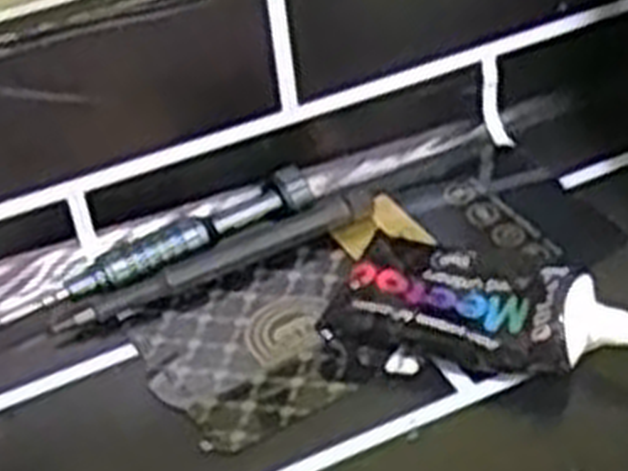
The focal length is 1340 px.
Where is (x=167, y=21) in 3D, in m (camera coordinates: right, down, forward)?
(-0.043, -0.064, 0.411)

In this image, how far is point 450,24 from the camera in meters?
0.46

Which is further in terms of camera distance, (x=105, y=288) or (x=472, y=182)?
(x=472, y=182)

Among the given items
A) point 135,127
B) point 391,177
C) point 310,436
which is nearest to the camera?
point 310,436

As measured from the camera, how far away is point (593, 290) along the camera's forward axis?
395 millimetres

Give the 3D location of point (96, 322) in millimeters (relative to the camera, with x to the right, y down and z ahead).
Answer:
(-68, 27, 424)

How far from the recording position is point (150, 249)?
43.6cm

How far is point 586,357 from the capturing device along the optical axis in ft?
1.30

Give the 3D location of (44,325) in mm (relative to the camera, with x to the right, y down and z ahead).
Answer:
(-84, 28, 424)

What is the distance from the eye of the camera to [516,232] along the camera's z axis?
0.45 metres

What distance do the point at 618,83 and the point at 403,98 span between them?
3.62 inches

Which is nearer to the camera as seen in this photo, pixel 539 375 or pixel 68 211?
pixel 539 375

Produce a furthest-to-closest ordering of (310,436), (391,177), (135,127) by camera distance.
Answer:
(391,177)
(135,127)
(310,436)

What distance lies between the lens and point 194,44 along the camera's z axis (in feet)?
1.38

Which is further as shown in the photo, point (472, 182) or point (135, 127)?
point (472, 182)

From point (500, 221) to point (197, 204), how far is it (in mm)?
101

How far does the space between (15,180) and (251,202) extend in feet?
0.26

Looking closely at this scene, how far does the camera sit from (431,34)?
0.46 metres

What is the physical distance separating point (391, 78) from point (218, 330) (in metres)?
0.11

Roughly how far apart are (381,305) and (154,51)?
0.338 ft

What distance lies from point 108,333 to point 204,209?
0.181ft

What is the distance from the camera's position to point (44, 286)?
1.416ft

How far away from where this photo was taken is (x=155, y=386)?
40.4cm
